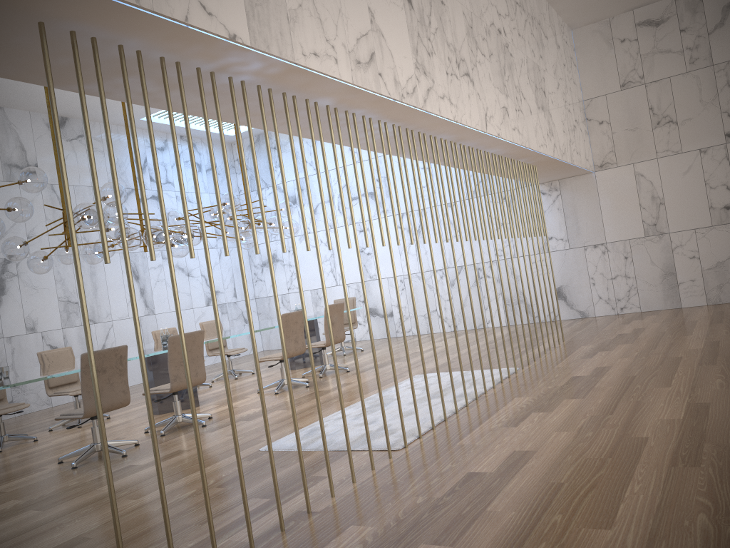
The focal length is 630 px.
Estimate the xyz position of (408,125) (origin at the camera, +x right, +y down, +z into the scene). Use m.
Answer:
(0.37, -1.28, 5.43)

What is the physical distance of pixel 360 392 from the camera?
415cm

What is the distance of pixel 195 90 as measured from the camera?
3.75 metres

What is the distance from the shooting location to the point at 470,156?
6.56m

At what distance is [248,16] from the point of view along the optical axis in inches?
128

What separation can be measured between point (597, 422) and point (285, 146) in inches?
438

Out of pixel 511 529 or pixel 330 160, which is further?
pixel 330 160

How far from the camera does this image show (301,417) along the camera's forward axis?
246 inches

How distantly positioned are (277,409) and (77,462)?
6.77 feet

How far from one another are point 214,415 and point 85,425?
1.96m

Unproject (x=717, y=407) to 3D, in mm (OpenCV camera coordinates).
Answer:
(2425, 914, 4348)

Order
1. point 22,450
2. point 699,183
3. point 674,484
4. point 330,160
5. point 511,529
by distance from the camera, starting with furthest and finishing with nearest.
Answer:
point 330,160 → point 699,183 → point 22,450 → point 674,484 → point 511,529

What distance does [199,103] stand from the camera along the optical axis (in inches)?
157

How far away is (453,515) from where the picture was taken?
10.4ft

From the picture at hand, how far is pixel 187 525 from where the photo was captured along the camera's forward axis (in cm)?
364

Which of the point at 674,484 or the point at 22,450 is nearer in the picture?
the point at 674,484

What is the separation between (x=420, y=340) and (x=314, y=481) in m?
1.42

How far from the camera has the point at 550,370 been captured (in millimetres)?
6678

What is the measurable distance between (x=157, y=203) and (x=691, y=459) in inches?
452

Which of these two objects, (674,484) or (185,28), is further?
(674,484)

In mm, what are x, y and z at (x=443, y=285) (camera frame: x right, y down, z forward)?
(1550, 234, 12551)

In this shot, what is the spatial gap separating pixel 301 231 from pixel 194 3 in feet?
37.1

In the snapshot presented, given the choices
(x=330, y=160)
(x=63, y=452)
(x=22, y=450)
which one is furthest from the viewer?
(x=330, y=160)
